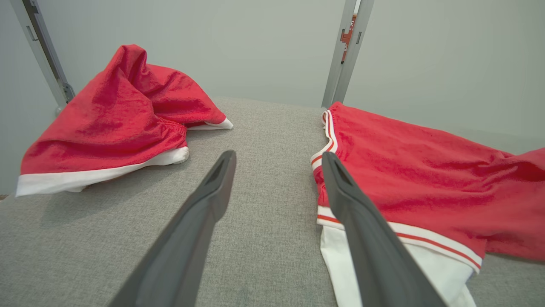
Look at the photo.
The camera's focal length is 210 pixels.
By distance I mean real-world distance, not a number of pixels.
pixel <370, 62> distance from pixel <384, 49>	52 millimeters.
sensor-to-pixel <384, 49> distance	653 millimeters.
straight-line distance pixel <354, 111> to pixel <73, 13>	902 millimeters.
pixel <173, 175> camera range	244 millimeters.
